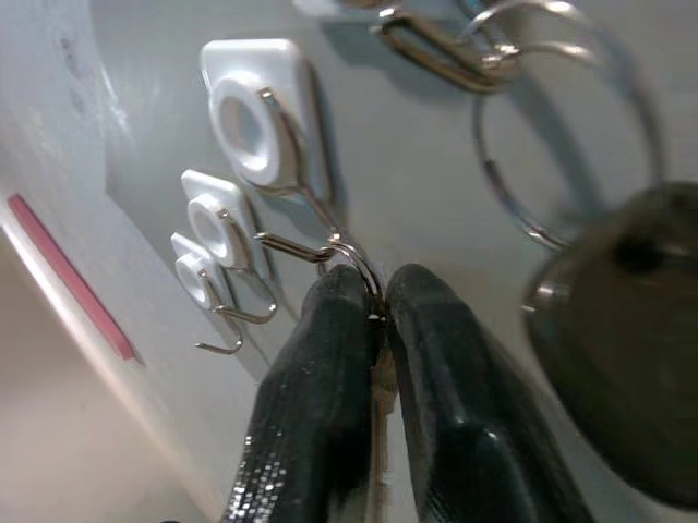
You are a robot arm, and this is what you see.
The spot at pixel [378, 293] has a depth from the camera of 0.11 metres.
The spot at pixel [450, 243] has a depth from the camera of 0.09 metres.
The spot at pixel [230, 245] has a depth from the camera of 0.16 metres.
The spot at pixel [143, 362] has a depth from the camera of 0.59 metres.
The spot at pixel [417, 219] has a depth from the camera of 0.09 metres.
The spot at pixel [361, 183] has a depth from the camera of 0.10 metres.
